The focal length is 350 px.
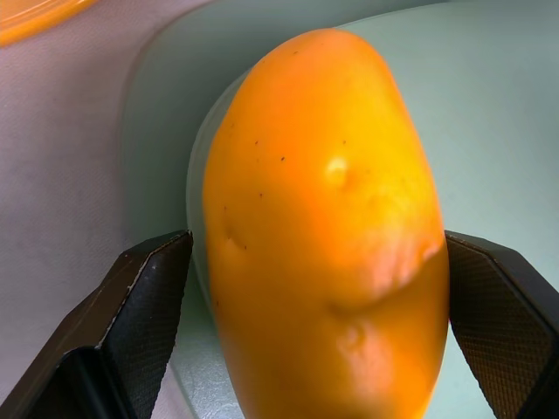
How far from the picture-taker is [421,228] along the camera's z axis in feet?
0.234

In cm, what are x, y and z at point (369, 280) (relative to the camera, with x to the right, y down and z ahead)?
(1.7, 1.3, 6.4)

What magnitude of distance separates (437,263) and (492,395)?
0.102 ft

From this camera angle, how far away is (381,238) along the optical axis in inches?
2.61

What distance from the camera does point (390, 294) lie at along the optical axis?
0.221 feet

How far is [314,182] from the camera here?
6.6 cm

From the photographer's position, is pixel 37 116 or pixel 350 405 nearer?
pixel 350 405

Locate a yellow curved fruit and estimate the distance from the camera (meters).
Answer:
(324,217), 0.065 meters

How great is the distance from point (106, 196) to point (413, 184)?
3.51 inches

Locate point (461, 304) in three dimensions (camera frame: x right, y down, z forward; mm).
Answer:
(45, 22, 84)

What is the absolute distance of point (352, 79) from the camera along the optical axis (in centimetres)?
7.4

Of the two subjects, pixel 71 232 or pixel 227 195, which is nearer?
pixel 227 195

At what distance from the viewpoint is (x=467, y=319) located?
8.2 cm

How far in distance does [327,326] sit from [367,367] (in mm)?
12

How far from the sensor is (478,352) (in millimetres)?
79

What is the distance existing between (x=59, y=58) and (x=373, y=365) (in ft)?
0.409

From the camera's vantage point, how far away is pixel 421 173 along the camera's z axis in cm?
7.6

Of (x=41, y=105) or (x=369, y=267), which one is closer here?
(x=369, y=267)
